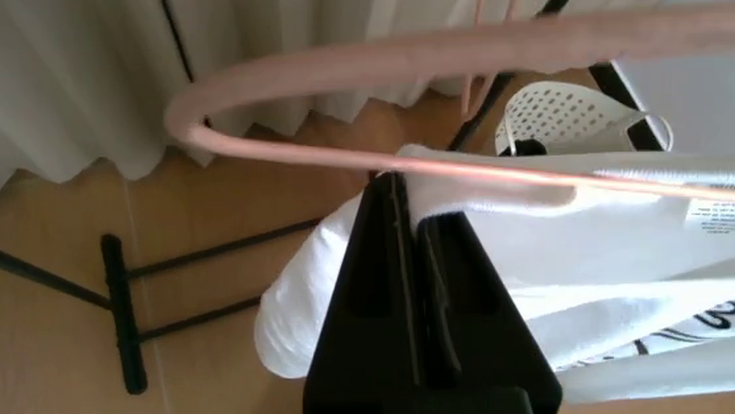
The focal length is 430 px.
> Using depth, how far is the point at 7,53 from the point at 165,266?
563 mm
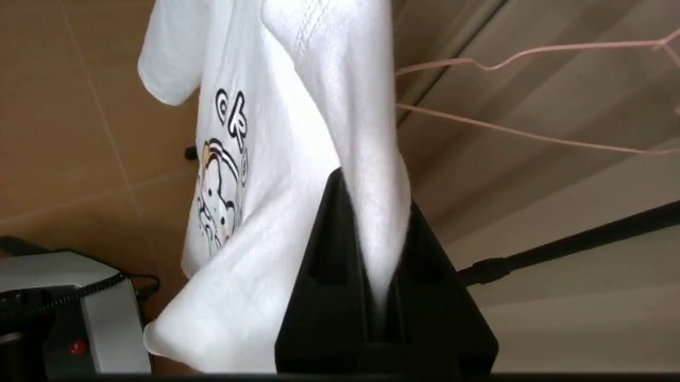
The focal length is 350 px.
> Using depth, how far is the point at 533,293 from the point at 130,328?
1080 mm
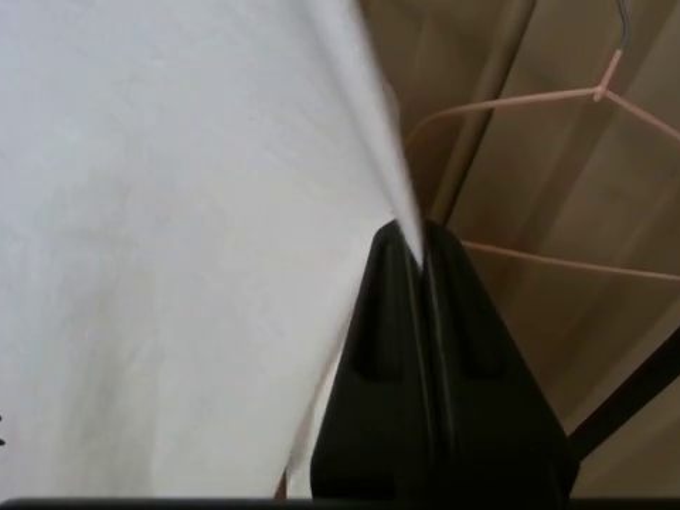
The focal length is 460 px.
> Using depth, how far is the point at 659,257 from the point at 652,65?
264 mm
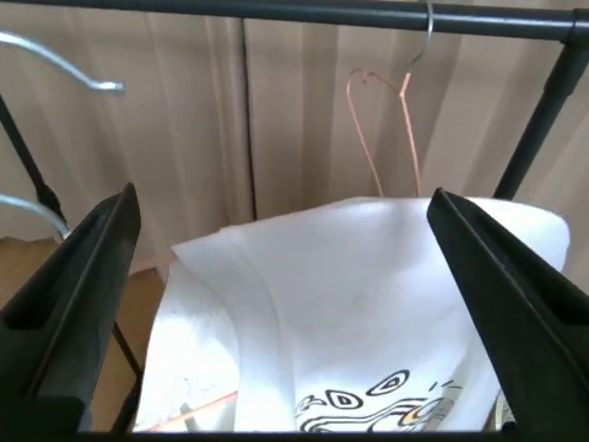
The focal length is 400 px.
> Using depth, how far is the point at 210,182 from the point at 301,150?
280 mm
